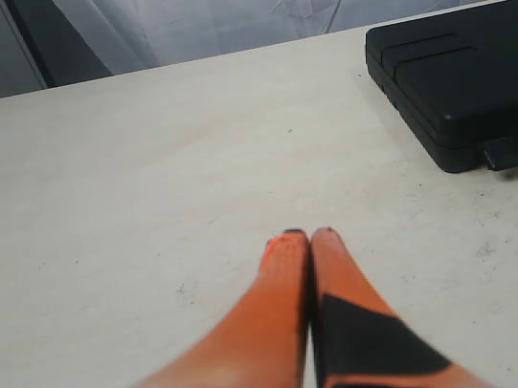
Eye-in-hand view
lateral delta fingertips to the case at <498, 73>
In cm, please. Around 16.4 cm to the right.
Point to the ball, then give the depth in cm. This image doesn't seem to have a ball in it.
